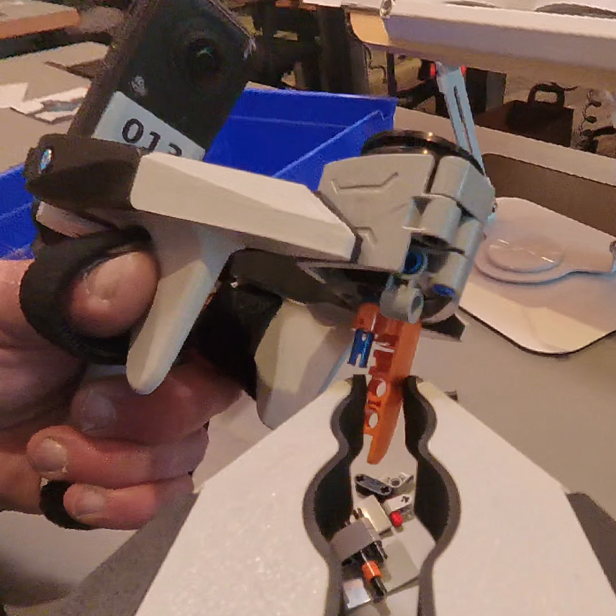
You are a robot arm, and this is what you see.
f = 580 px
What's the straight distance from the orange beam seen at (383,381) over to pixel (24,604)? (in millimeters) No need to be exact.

Measured in 3D, the distance from the orange beam seen at (383,381) to pixel (24,604) is 245 mm.

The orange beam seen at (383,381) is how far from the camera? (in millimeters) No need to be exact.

The camera depth at the orange beam seen at (383,381) is 139 mm.

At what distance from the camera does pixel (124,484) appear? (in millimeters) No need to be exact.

Pixel (124,484) appears at a camera distance of 200 mm.

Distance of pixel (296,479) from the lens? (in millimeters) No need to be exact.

The estimated depth of pixel (296,479) from the camera is 94 mm.

